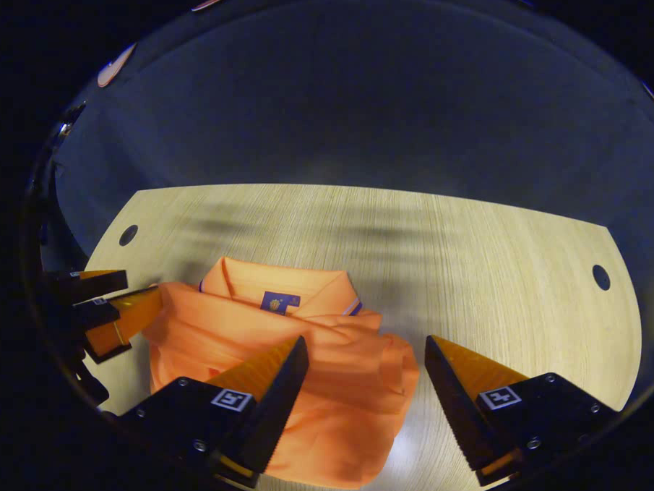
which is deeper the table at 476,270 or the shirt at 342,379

the table

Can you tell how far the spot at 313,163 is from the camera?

12.1 in

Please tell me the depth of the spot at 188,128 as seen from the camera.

10.3 in

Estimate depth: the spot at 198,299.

9.1 in

